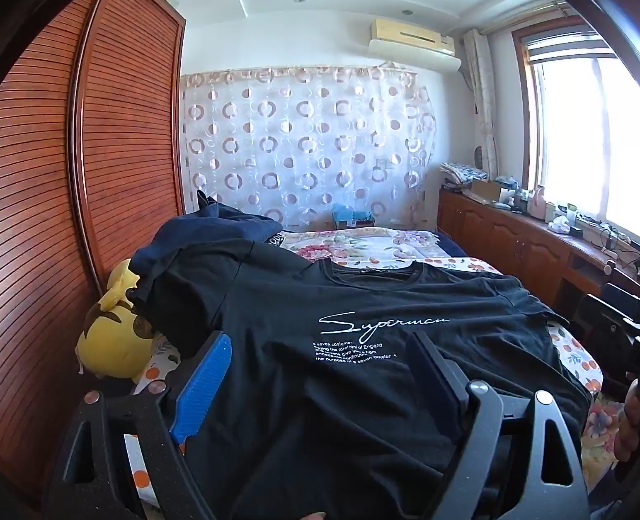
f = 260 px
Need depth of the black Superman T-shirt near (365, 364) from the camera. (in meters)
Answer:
Looks like 0.259 m.
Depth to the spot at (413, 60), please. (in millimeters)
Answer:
Around 1559 mm.
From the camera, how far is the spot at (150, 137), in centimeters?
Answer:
79.3 cm.
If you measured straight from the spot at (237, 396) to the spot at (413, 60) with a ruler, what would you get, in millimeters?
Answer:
2442 mm
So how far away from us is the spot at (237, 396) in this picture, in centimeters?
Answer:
Approximately 21.3 cm.
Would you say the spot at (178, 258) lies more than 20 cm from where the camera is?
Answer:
yes
